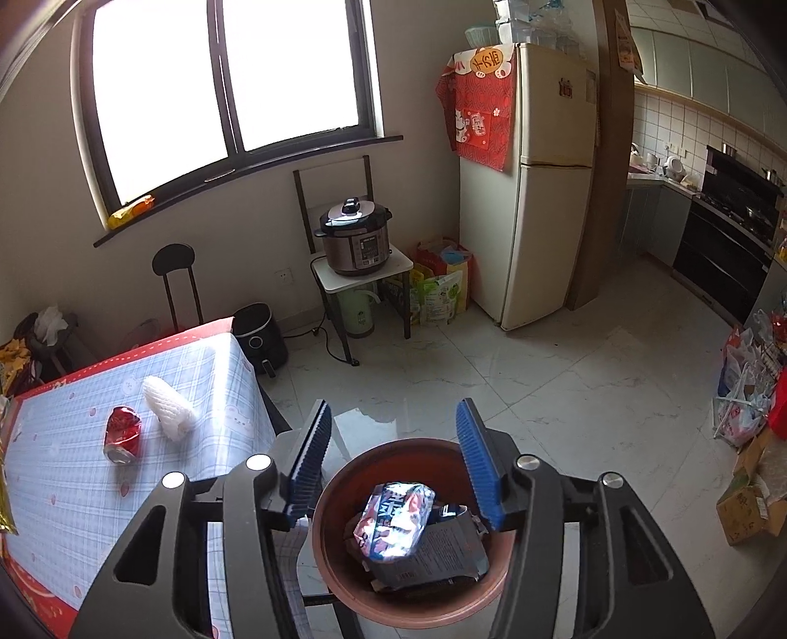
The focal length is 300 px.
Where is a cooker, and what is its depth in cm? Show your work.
Pixel: (354, 236)
Opposite edges: (317, 236), (388, 237)
Apparent span = sqrt((388 - 317)^2 + (237 - 236)^2) = 71 px
Physical span: about 28.0 cm
Depth = focal length * physical span / apparent span = 300 * 28.0 / 71 = 118.3 cm
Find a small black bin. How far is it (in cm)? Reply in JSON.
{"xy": [258, 339], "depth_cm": 129.4}
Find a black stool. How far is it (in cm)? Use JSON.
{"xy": [174, 259], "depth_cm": 98.2}
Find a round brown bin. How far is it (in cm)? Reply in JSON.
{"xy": [340, 575], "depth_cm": 27.0}
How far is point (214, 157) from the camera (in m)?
1.08
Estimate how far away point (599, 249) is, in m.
1.38
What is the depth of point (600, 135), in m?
0.94
